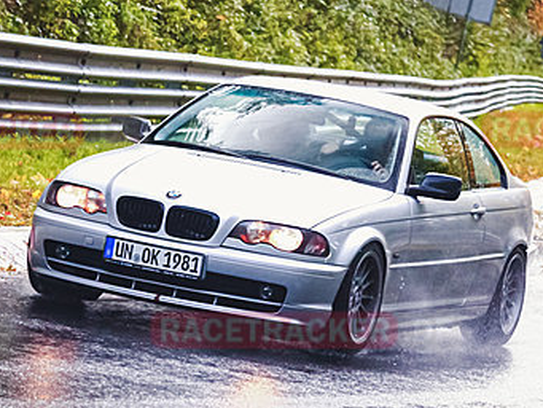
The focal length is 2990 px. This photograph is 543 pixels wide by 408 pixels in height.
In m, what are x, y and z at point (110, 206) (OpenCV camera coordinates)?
(-0.88, 0.01, 16.37)

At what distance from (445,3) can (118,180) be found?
191ft

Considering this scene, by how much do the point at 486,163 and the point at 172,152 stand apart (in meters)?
3.94

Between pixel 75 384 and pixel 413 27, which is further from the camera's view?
pixel 413 27

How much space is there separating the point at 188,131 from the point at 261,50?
1365 inches

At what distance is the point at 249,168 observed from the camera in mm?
17455

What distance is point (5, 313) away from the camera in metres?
16.5

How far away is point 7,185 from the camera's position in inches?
1002

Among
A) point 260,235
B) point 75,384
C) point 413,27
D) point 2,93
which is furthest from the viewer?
point 413,27

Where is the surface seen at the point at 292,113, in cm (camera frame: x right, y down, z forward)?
(13, -57, 1885)

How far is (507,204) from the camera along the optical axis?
68.9ft

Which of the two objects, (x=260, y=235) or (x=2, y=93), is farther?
(x=2, y=93)

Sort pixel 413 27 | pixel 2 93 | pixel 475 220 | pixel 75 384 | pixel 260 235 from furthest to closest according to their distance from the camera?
pixel 413 27
pixel 2 93
pixel 475 220
pixel 260 235
pixel 75 384

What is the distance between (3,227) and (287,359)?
19.2 feet

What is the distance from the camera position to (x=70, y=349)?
1510 centimetres

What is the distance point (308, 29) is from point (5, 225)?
38.7m

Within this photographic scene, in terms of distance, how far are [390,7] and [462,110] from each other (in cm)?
901

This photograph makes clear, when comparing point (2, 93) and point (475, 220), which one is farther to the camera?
point (2, 93)

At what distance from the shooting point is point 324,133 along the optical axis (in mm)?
18587

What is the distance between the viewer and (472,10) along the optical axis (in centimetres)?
7302

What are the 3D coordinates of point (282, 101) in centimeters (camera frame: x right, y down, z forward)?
(7, -66, 1920)

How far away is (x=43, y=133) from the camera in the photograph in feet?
101

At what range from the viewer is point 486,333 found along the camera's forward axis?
20573 mm
